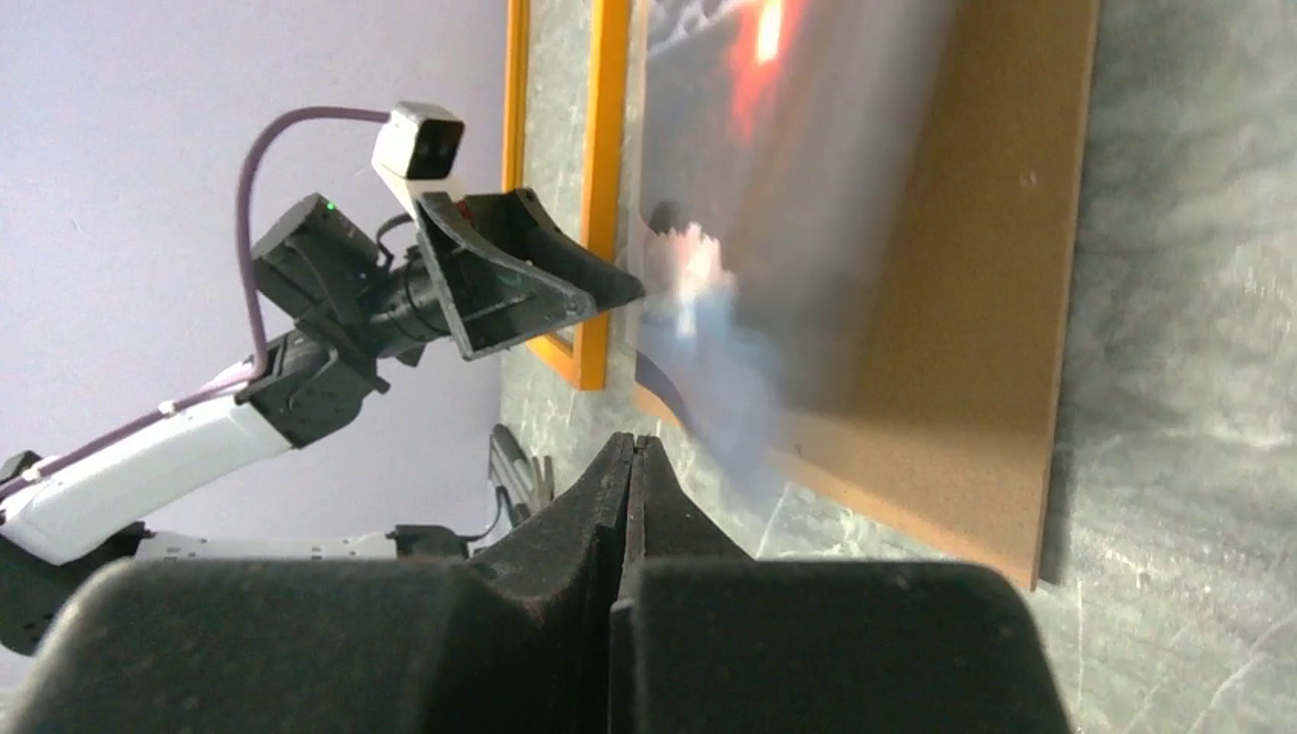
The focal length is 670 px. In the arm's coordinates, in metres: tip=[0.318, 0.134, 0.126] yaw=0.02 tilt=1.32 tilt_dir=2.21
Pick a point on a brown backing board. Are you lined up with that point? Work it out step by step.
Brown backing board: pixel (930, 457)
Going straight down, the gripper lands at: (999, 434)
Offset right in the picture ≈ -0.027 m
Offset up in the picture ≈ -0.009 m
Picture right, in the arm's axes = (cos(yaw), sin(yaw)) = (cos(0.02), sin(0.02)) = (1.000, 0.020)
Picture up, in the arm's axes = (-sin(yaw), cos(yaw)) = (-0.020, 1.000)
Move = offset right * picture right + offset up * picture up = -0.027 * (1.000, 0.020) + (-0.009) * (-0.020, 1.000) = (-0.027, -0.010) m
New position = tip + move = (0.318, 0.134) + (-0.027, -0.010) = (0.291, 0.124) m
Length of the move = sqrt((-0.027)^2 + (-0.010)^2) = 0.029 m
Lined up (within 0.02 m)? 0.029 >= 0.02, so no
